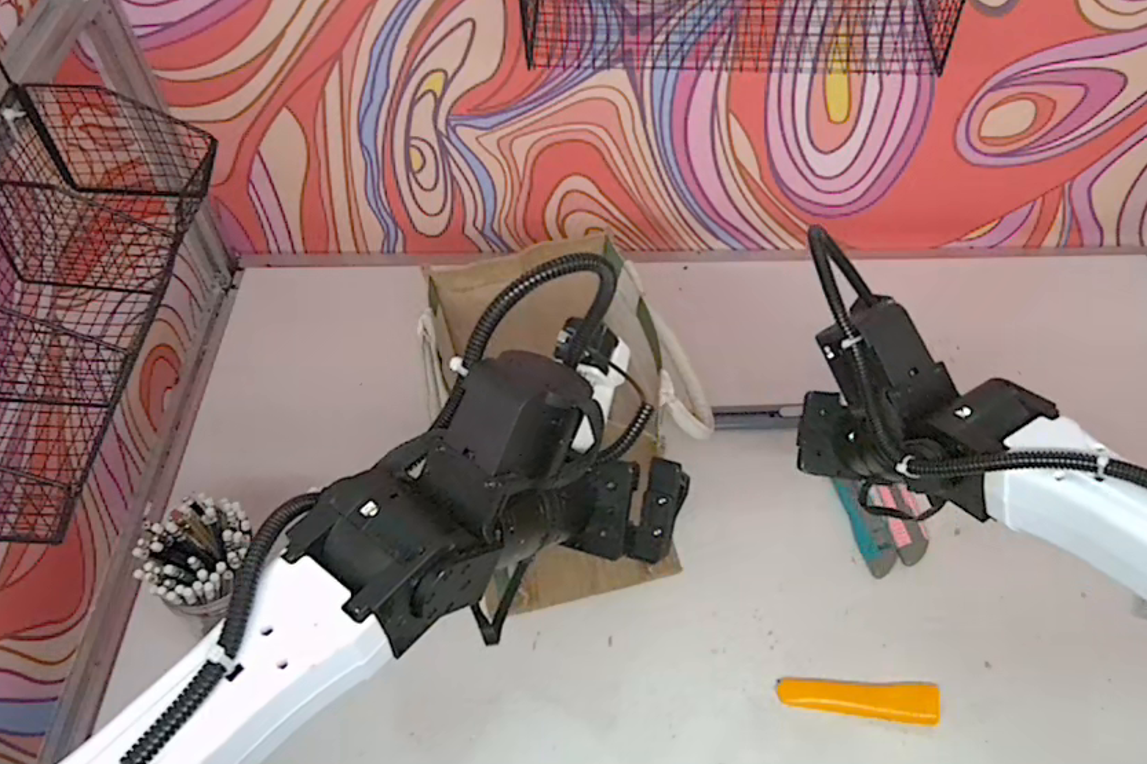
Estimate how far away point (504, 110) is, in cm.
110.9
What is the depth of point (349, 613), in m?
0.470
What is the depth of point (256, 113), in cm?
110.8
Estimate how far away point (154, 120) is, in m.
0.846
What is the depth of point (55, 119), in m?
0.952
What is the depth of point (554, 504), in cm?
60.4
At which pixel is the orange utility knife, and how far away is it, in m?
(876, 701), 0.881 m
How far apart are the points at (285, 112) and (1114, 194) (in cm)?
96.3
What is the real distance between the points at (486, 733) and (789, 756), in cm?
26.2
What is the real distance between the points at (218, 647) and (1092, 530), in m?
0.449
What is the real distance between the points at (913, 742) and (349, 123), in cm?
85.1
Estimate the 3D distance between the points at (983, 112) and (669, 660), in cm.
68.1
